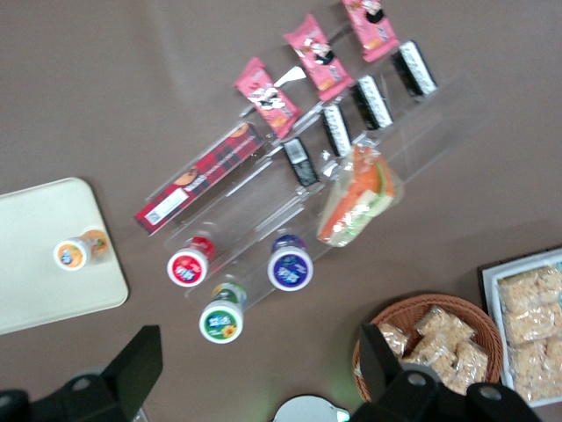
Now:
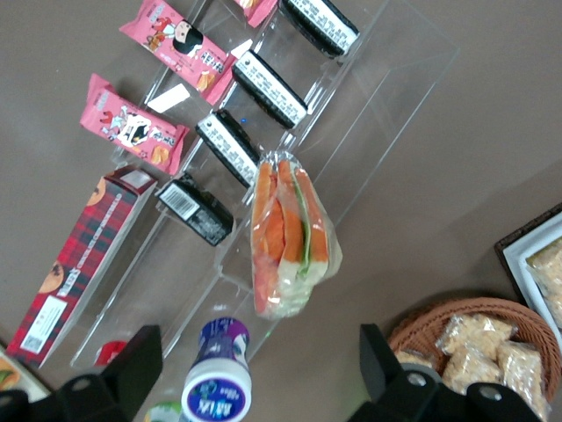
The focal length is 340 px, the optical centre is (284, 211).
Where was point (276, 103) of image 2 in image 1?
[373, 110]
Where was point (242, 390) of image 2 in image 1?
[308, 269]
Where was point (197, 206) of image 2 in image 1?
[304, 157]
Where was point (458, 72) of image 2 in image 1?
[487, 134]
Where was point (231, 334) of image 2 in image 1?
[299, 244]
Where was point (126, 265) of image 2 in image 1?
[215, 192]
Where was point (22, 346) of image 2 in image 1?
[146, 216]
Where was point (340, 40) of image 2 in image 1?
[425, 87]
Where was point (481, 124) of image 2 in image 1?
[493, 175]
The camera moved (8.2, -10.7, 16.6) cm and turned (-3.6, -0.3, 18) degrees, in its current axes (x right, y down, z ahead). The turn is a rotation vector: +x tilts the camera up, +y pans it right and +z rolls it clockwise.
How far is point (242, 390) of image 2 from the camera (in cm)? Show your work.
Match in image 1: (308, 269)
Lens distortion: small
Corrected for the turn = (308, 269) rotated by (3.6, 0.3, -18) degrees = (323, 237)
Parallax in y = 237 − 390 = -153 px
Pixels from centre = 237 − 211 = 26 px
Depth = (focal length × move down − pixels from centre × move ahead) ÷ parallax = (340 × (-10.7) − 26 × 16.6) ÷ (-153) = (-3638 − 431.6) ÷ (-153) = -4069.6 ÷ (-153) = 26.6 cm
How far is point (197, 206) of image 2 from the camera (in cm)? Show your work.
Match in image 1: (304, 157)
Lens distortion: small
Corrected for the turn = (304, 157) rotated by (3.6, 0.3, -18) degrees = (285, 131)
Parallax in x = 285 − 197 = 88 px
Pixels from centre = 285 − 284 = 1 px
Depth = (focal length × move right − pixels from centre × move ahead) ÷ parallax = (340 × 8.2 − 1 × 16.6) ÷ 88 = (2788 − 16.6) ÷ 88 = 2771.4 ÷ 88 = 31.5 cm
